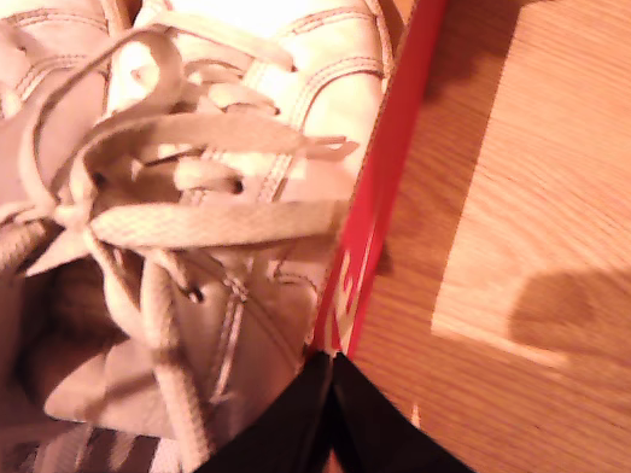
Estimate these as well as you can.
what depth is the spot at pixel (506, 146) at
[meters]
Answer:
approximately 0.214m
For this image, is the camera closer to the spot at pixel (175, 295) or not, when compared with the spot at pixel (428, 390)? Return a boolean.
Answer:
true
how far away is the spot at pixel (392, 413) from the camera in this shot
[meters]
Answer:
approximately 0.098m
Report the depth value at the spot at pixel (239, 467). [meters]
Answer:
approximately 0.080m
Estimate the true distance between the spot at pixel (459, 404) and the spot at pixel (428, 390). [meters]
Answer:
approximately 0.011m
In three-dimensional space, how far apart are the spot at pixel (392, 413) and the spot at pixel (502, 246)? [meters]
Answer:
approximately 0.123m
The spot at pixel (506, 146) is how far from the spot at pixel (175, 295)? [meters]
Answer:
approximately 0.140m
